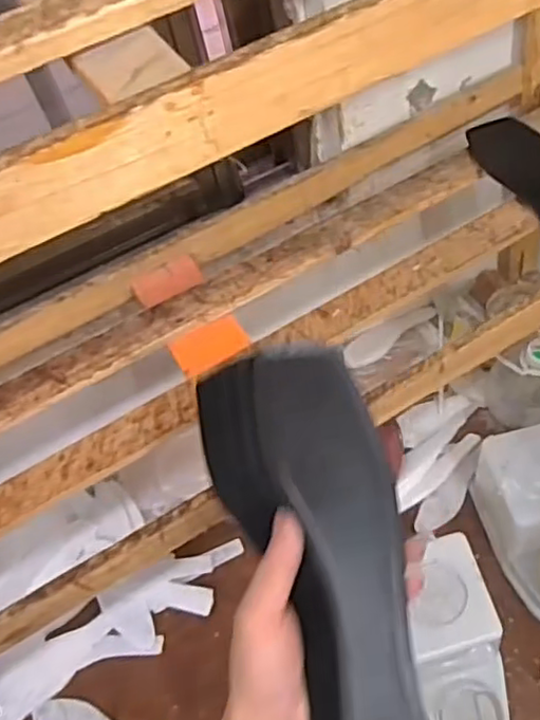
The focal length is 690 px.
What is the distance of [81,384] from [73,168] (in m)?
0.33

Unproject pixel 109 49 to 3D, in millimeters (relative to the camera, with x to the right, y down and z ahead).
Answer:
(-73, -144, 347)

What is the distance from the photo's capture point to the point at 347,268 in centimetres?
87.1

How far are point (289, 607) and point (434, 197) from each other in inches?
17.30

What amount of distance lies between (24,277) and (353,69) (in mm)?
532

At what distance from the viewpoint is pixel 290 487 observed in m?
0.40

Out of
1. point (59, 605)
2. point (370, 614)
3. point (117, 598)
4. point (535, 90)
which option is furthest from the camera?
point (117, 598)

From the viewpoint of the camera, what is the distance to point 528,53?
73.7 centimetres

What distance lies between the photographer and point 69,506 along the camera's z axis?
2.866 feet

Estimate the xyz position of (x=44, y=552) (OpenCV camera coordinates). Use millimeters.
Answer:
(-272, 238, 871)

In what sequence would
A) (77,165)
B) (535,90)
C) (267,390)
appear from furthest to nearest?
(535,90), (267,390), (77,165)

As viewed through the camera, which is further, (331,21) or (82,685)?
(82,685)

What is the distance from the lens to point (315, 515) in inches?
15.51

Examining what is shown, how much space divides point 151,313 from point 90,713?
460mm

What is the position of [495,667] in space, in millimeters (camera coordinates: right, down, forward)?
(236, 324, 681)

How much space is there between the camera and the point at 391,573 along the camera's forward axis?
38.6 centimetres

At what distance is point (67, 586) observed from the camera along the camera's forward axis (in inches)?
19.70

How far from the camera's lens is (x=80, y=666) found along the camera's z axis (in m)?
0.79

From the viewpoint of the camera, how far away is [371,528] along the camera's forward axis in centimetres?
39.7

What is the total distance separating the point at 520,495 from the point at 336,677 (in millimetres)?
401

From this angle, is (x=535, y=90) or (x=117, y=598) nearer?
(x=535, y=90)

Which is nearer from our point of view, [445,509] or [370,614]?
[370,614]
